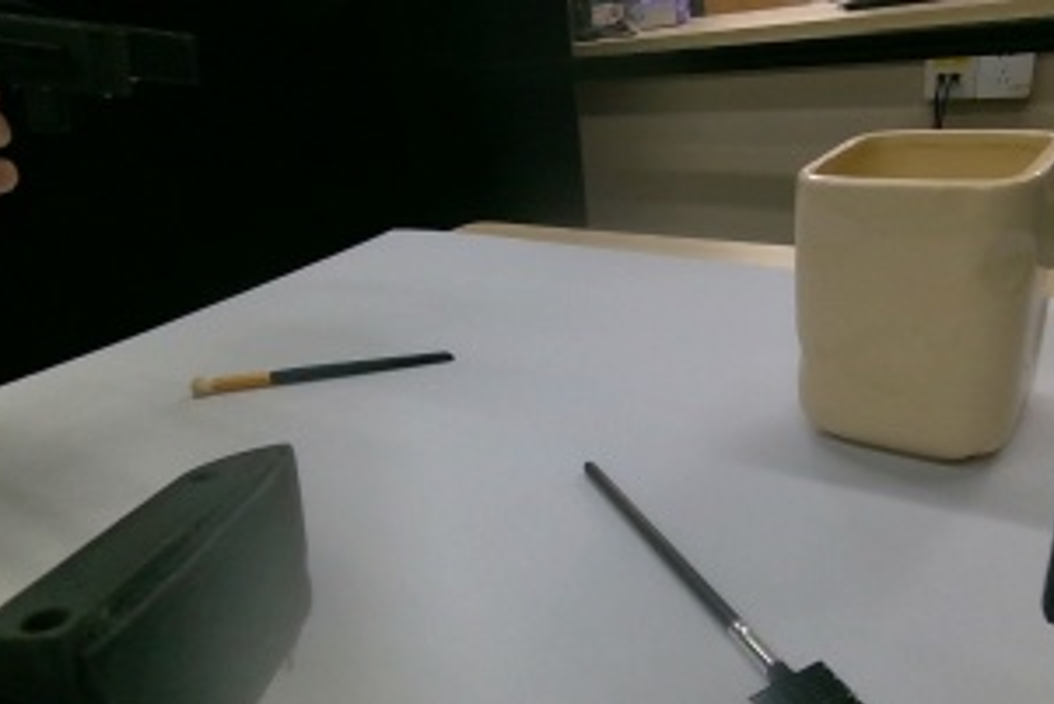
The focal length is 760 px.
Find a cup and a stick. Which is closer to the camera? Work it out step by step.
Cup: at (922, 292), depth ≈ 26.0 cm
Stick: at (323, 373), depth ≈ 44.8 cm
Compare the depths: 26.0 < 44.8
Closer to the camera: cup
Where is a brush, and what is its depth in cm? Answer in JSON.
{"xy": [723, 607], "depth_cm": 24.1}
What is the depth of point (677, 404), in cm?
36.5
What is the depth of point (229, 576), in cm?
7.1
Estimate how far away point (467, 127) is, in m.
1.254
